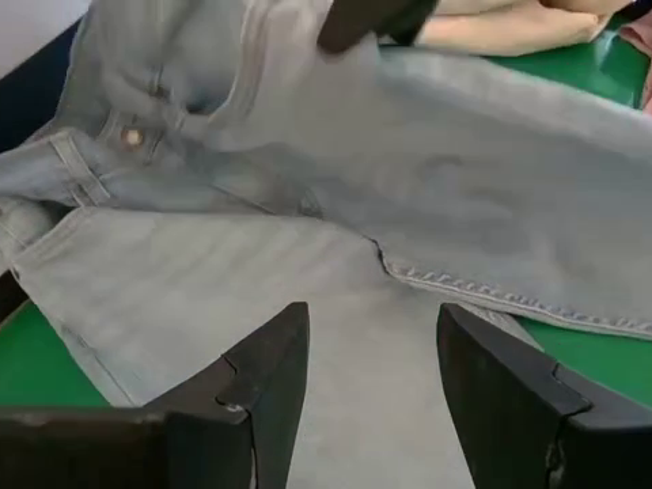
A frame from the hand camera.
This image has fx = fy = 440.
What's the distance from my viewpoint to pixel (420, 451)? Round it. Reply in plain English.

I'd estimate 30 cm.

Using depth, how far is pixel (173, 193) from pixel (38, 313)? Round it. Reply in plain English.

Looks like 14 cm.

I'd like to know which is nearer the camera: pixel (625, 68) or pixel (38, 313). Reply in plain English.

Pixel (38, 313), I think.

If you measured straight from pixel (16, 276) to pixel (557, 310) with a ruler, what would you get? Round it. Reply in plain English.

My estimate is 42 cm.

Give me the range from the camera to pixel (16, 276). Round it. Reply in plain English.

33 cm or so.

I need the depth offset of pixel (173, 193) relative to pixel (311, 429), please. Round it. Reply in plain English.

Roughly 7 cm.

